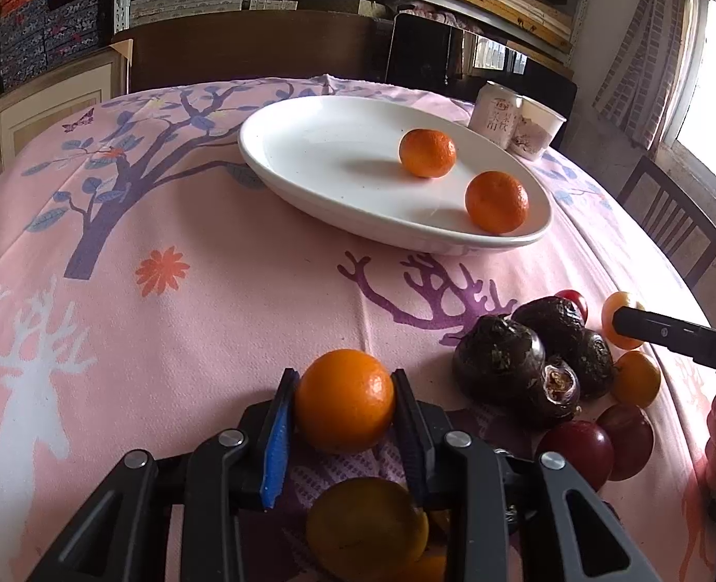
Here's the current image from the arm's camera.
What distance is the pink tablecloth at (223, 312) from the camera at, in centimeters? The distance between the lens and the pink tablecloth at (223, 312) is 14.1cm.
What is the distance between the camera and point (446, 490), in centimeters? Measured from the camera, point (446, 490) is 6.4cm away.
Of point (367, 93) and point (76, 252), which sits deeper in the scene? Between point (76, 252) and point (367, 93), the one that lies farther from the camera is point (367, 93).
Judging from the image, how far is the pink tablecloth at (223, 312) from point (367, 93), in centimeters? In the real scene, the pink tablecloth at (223, 312) and point (367, 93) are separated by 43.8cm, point to point.
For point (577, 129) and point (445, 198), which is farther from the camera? Of the two, point (577, 129) and point (445, 198), the farther is point (577, 129).
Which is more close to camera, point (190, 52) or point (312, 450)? Between point (190, 52) and point (312, 450), the one closer to the camera is point (312, 450).
